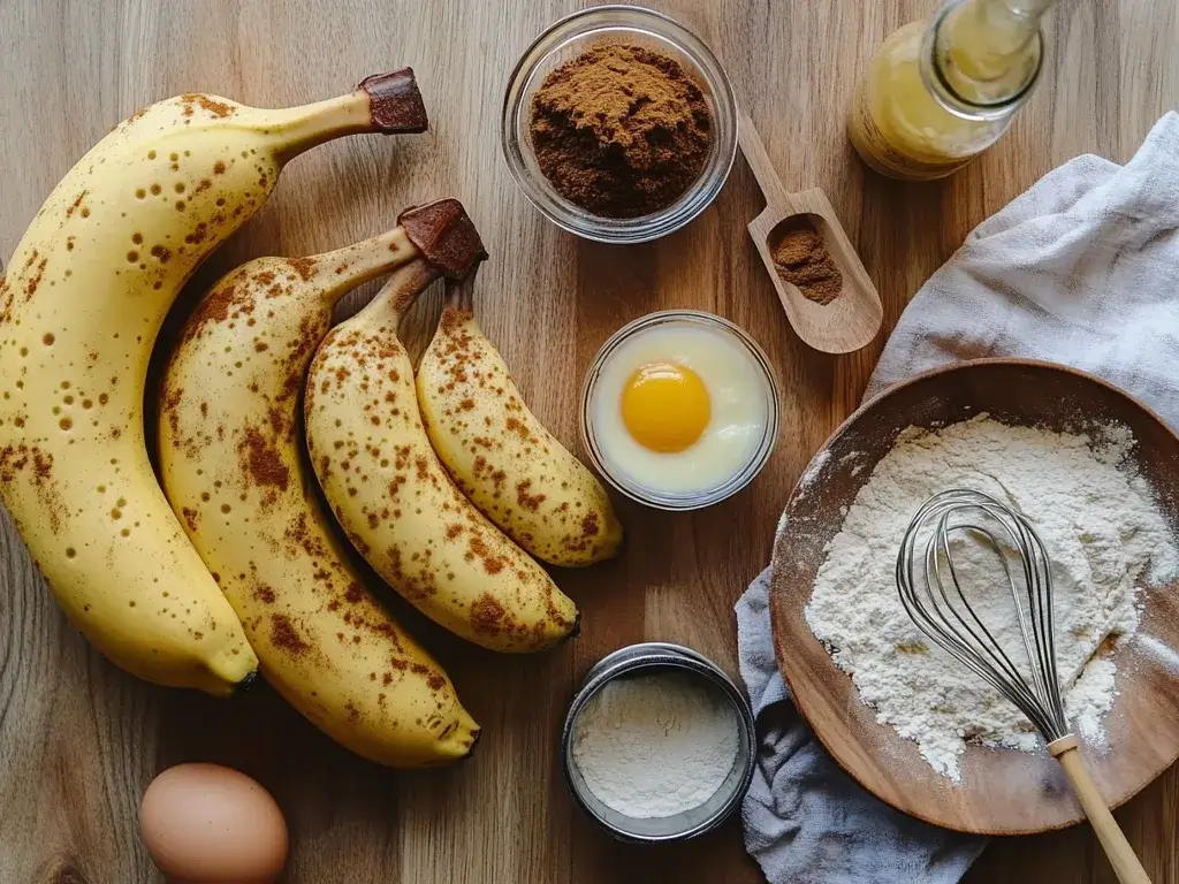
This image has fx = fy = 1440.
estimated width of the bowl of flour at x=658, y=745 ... 75 mm.
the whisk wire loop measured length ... 104 mm.
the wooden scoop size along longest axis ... 106 mm.
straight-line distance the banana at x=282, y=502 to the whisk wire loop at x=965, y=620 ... 264 mm.
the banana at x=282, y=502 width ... 49 mm.
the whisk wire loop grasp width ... 54 mm.
